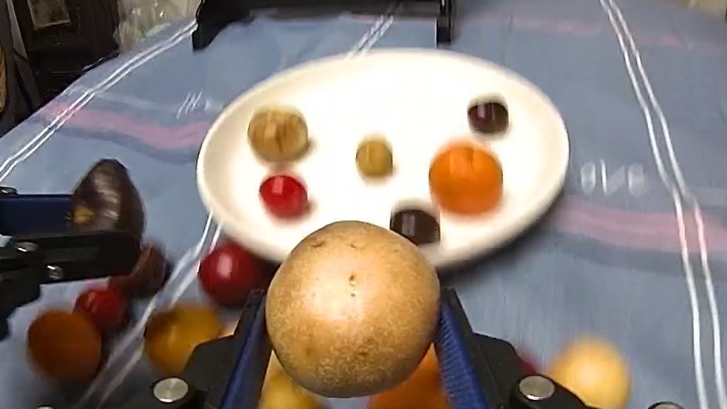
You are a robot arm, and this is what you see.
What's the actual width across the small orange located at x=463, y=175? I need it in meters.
approximately 0.043 meters

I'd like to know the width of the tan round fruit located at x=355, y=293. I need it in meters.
approximately 0.040 meters

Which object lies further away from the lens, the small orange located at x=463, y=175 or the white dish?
the white dish

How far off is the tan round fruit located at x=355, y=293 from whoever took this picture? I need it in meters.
approximately 0.098 meters

